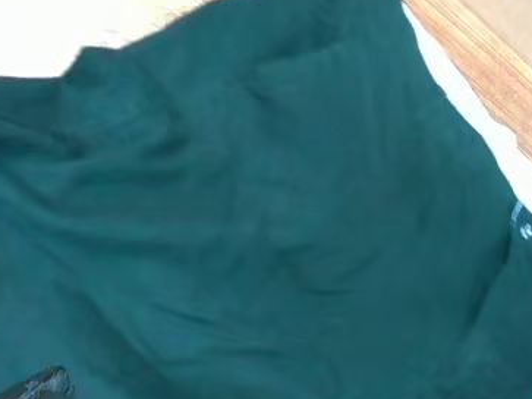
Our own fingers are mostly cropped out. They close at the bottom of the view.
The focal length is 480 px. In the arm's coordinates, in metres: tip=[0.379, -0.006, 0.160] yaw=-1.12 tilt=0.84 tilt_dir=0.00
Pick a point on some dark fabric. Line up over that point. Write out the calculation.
Dark fabric: pixel (195, 220)
Spot straight below the gripper: (155, 371)
Gap right in the picture ≈ 0.013 m
Gap up in the picture ≈ 0.082 m
Picture right, in the arm's axes = (cos(yaw), sin(yaw)) = (cos(-1.12), sin(-1.12)) = (0.436, -0.900)
Picture up, in the arm's axes = (-sin(yaw), cos(yaw)) = (0.900, 0.436)
Move = gap right * picture right + gap up * picture up = 0.013 * (0.436, -0.900) + 0.082 * (0.900, 0.436) = (0.079, 0.024) m
Goal = tip + move = (0.379, -0.006) + (0.079, 0.024) = (0.458, 0.018) m
Distance to move = sqrt(0.079^2 + 0.024^2) = 0.083 m
Lined up before moving (within 0.02 m)? 0.083 >= 0.02, so no
